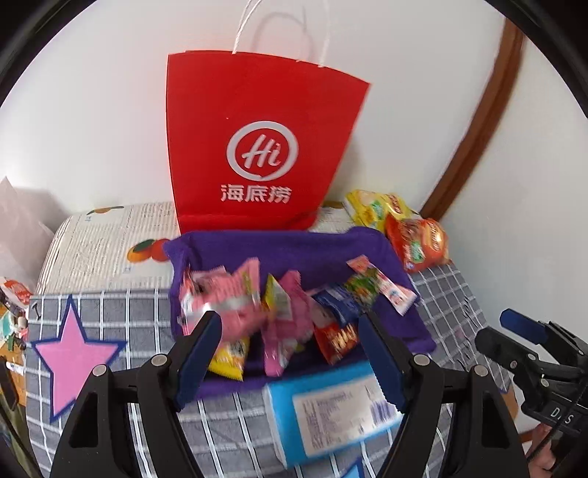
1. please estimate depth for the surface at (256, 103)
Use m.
0.192 m
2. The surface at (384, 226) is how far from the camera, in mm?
419 mm
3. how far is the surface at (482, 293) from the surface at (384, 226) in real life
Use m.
0.428 m
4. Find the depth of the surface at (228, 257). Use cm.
31.3 cm
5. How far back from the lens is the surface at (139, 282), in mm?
264 mm
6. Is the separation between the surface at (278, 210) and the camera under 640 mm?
yes
